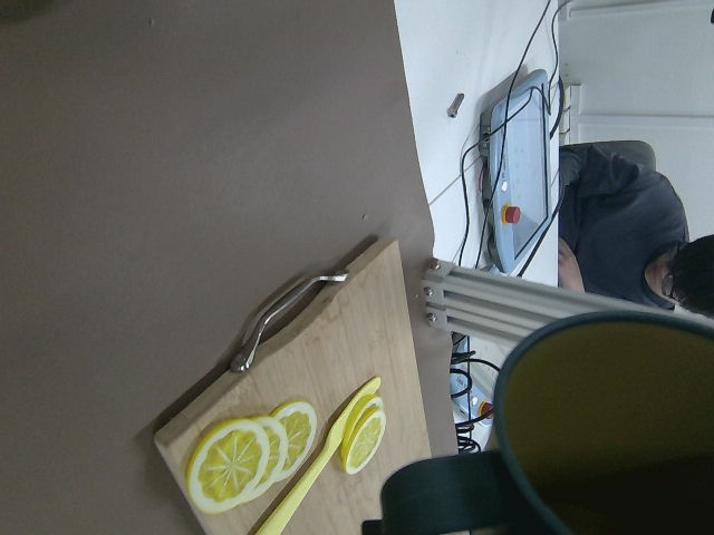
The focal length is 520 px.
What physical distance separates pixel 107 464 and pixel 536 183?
85.5 cm

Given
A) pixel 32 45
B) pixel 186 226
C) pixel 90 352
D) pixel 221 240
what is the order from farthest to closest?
pixel 221 240 > pixel 186 226 > pixel 90 352 > pixel 32 45

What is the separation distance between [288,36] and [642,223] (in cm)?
129.2

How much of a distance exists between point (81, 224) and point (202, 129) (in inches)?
3.27

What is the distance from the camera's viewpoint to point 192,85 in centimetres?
27.7

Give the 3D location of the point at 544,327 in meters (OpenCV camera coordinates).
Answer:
(0.052, 0.016, 0.145)

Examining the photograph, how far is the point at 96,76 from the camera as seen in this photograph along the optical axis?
23.7 centimetres

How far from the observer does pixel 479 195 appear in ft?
2.736

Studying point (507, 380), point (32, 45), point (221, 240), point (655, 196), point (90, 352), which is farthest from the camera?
point (655, 196)

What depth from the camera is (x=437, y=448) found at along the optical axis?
0.628 m

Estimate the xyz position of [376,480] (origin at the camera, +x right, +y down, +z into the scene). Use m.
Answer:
(0.018, 0.200, 0.492)

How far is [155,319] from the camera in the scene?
11.30 inches

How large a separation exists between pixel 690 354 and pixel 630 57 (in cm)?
231.3

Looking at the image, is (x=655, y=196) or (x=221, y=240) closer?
(x=221, y=240)

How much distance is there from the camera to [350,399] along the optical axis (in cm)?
42.8

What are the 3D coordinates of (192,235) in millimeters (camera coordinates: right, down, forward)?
(-94, -20, 296)

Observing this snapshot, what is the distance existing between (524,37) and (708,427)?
86.7cm

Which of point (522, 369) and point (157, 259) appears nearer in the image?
point (522, 369)

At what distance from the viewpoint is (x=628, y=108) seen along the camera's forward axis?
7.007ft

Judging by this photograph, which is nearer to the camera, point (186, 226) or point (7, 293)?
point (7, 293)

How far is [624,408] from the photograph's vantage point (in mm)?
154

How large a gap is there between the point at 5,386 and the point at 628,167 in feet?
4.804

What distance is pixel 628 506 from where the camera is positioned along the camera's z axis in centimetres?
16.8
